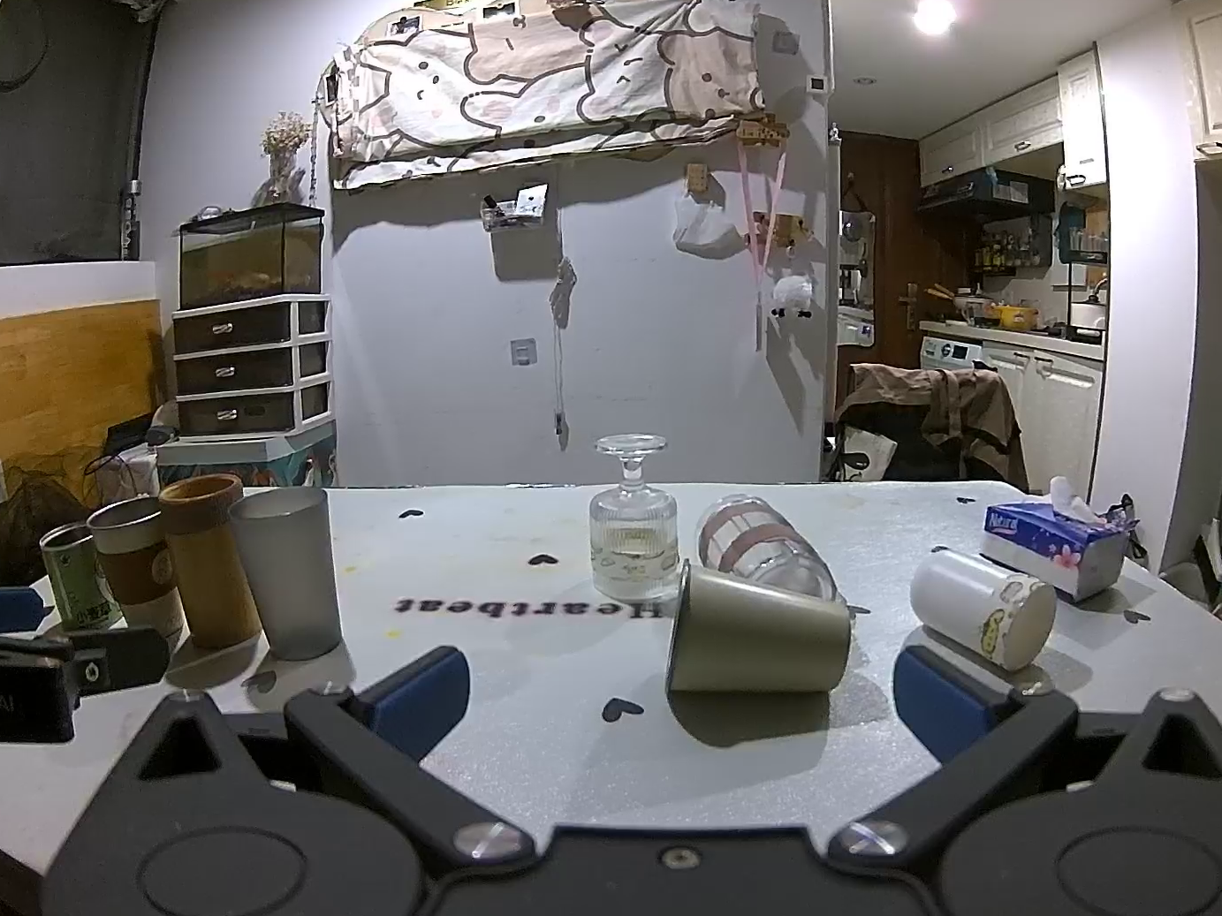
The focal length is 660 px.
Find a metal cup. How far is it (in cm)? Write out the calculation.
Location: (739, 634)
Edge pixels: (752, 692), (769, 586)
Size in the image = √((769 - 752)² + (692 - 586)²) = 107 px
Real size ≈ 6.3 cm
Depth = focal length · real size / size in the image = 660 · 6.3 / 107 = 38.9 cm
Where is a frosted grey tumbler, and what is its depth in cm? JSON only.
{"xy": [282, 527], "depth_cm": 37.3}
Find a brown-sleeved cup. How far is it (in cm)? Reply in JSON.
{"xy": [213, 586], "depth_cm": 39.1}
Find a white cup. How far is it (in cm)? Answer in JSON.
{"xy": [993, 610], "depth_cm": 39.1}
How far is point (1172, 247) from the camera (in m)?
1.371
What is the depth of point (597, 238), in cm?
130.0
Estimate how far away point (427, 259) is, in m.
1.286
